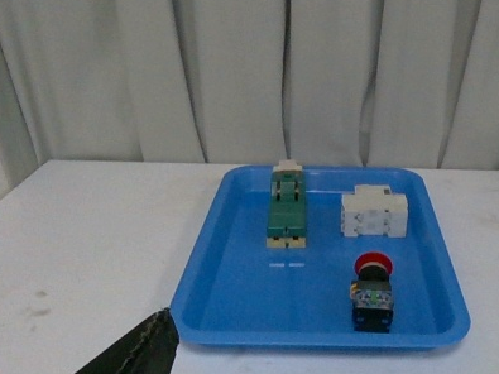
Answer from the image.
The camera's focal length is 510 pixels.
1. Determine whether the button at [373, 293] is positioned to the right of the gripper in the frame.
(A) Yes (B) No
A
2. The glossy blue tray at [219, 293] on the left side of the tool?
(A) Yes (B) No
A
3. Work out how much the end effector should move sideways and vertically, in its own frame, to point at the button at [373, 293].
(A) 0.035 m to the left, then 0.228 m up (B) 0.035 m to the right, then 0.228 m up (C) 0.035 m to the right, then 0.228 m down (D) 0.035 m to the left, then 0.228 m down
C
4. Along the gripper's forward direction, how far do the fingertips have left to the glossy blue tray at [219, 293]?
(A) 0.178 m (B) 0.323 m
B
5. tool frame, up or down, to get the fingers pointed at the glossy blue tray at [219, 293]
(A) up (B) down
B
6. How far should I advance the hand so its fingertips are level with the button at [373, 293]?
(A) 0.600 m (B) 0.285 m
B
